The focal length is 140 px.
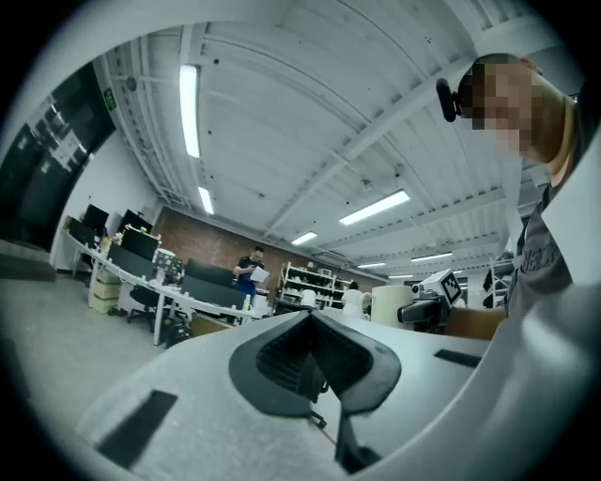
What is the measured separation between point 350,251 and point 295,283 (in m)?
2.116

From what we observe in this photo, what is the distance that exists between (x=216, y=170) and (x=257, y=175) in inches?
34.91

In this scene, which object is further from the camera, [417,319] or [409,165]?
[409,165]

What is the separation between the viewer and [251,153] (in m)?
1.905

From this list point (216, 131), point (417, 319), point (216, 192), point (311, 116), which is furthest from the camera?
point (216, 192)

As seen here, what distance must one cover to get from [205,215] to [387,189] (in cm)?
506.1

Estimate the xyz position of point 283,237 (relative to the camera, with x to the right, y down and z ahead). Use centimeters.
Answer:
(-75.1, -8.5, 480.4)

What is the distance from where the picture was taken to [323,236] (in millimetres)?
4322

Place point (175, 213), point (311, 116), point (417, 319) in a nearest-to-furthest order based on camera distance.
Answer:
1. point (417, 319)
2. point (311, 116)
3. point (175, 213)

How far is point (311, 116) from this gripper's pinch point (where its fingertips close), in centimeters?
183.9

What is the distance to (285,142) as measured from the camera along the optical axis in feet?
5.431

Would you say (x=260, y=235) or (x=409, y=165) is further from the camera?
(x=260, y=235)

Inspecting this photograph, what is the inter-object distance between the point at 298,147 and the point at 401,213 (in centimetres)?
228.4

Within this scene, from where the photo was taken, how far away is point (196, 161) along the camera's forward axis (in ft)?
6.584

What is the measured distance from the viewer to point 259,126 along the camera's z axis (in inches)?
57.53

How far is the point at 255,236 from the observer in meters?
4.752

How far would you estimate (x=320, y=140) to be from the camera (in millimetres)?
1551

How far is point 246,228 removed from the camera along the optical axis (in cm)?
465.3

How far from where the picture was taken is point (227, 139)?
5.471 feet

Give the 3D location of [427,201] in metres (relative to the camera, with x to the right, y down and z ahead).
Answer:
(2.137, -0.667, 1.981)

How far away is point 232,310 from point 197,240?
140.44 inches

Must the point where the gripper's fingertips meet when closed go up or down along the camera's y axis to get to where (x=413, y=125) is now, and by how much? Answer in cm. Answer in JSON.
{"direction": "up", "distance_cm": 127.0}

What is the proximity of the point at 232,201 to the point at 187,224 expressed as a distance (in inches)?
81.14

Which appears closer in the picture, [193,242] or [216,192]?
[216,192]

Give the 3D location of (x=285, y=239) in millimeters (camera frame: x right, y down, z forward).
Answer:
(-699, -21, 4896)

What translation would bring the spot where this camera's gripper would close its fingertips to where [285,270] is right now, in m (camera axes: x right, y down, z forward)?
(-0.654, 0.974, 4.586)

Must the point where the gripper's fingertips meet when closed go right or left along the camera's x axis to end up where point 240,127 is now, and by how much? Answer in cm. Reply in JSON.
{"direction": "left", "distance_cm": 84.9}
